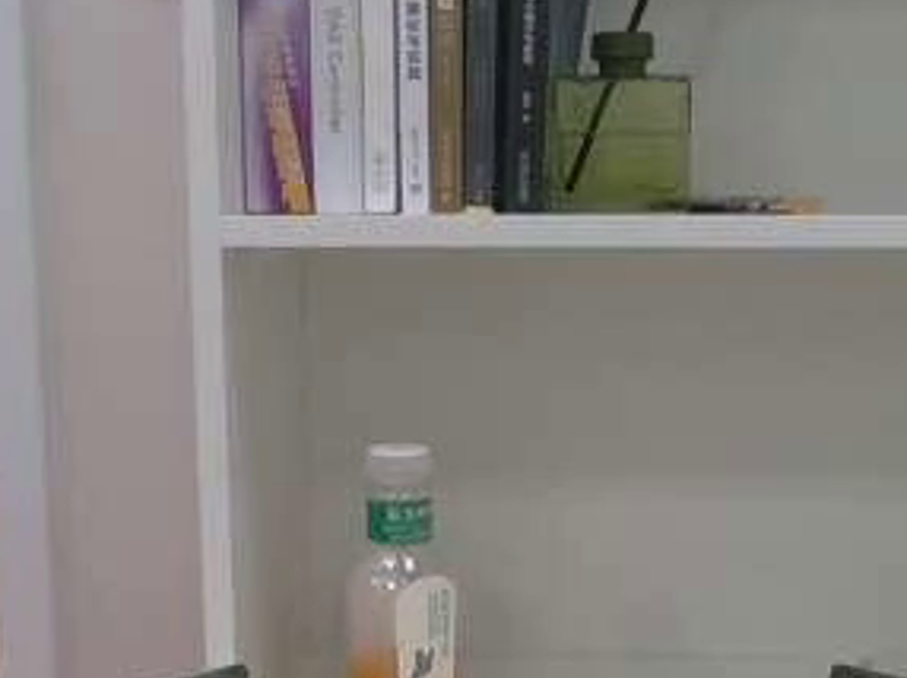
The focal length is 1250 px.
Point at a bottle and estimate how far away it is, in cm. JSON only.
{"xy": [398, 600], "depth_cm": 75.9}
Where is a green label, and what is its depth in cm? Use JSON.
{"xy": [398, 521], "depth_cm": 76.6}
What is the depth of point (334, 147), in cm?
76.8
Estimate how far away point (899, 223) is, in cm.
68.7
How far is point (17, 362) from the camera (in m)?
0.991
